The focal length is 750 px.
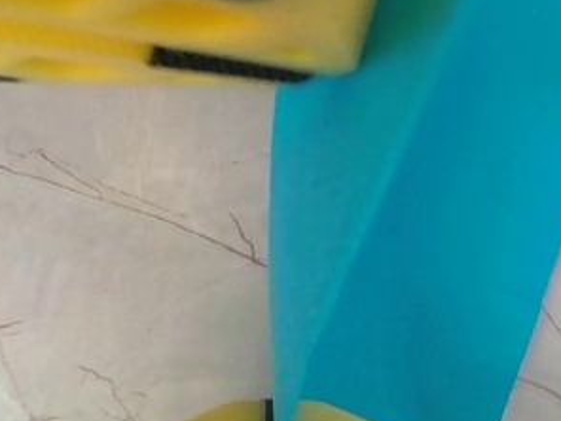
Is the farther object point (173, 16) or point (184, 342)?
point (184, 342)

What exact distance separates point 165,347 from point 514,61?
0.068m

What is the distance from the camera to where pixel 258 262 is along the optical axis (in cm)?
11.2

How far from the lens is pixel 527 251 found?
112 mm

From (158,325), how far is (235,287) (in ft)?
0.042

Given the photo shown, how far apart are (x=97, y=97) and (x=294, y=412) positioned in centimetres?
5.9

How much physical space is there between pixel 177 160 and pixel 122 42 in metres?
0.057

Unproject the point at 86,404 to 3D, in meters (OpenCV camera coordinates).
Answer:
(-0.028, 0.028, 0.110)

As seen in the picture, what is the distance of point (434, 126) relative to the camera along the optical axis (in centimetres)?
11.2

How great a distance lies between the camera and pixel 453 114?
4.44 inches

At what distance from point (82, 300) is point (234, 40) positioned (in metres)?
0.069

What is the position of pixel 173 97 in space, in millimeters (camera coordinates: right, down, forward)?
(-17, -18, 116)

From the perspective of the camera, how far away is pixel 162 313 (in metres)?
0.111

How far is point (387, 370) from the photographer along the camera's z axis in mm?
109

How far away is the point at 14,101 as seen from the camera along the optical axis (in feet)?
0.383

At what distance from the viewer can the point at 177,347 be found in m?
0.110

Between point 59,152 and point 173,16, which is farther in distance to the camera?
point 59,152

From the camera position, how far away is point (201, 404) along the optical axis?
109 millimetres

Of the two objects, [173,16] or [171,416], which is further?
[171,416]

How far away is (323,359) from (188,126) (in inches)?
1.60

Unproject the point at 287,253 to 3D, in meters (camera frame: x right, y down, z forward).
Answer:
(0.001, 0.006, 0.107)
